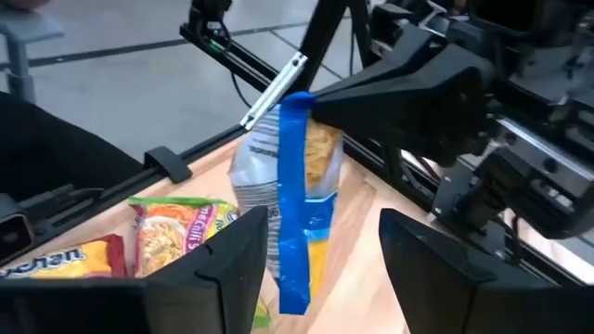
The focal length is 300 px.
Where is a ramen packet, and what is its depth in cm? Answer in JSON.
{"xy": [290, 148], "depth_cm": 15.1}
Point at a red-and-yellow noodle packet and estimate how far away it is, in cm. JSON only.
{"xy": [178, 222], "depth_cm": 29.0}
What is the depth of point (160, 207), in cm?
30.0
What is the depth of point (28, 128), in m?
0.569
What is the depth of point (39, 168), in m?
0.549
